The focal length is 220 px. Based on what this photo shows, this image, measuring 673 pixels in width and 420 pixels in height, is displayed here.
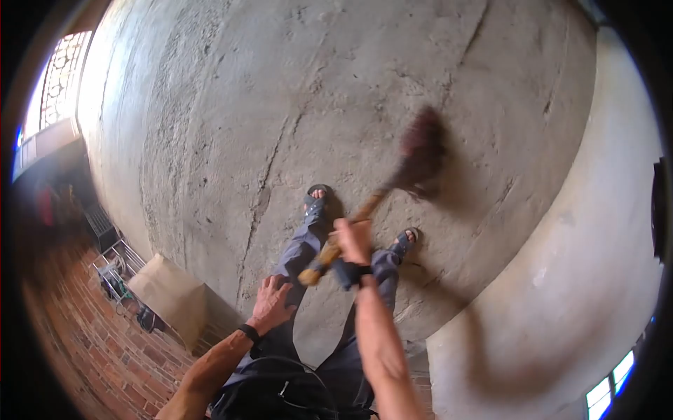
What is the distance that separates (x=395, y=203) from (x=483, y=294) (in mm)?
846

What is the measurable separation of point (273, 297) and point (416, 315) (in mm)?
1037

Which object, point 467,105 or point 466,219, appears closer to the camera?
point 467,105

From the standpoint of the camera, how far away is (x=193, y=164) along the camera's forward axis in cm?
94.0

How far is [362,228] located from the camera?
493 mm

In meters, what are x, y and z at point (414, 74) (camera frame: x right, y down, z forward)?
(0.287, -0.532, 0.669)

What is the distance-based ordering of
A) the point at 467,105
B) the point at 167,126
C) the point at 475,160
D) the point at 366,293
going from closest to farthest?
1. the point at 366,293
2. the point at 467,105
3. the point at 475,160
4. the point at 167,126

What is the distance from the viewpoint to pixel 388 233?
989mm

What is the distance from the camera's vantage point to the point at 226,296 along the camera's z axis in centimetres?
136.6

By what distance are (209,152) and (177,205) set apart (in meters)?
0.48

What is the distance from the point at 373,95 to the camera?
734 mm

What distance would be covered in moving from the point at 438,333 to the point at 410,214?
0.99m

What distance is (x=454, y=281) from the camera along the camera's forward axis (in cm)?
105.1

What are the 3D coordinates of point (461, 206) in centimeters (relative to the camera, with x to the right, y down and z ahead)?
(55.2, -2.6, 87.3)

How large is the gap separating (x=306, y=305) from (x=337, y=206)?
0.77 meters

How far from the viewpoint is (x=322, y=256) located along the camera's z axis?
18.71 inches

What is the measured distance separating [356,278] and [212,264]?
1254mm

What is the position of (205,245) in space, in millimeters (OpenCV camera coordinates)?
(-862, 214, 1182)

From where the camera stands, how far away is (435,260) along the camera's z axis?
1016mm

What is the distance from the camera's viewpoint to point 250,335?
0.40 metres

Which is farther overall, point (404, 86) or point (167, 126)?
point (167, 126)

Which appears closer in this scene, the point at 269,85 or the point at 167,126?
the point at 269,85

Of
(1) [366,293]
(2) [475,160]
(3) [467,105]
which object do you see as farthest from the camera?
(2) [475,160]
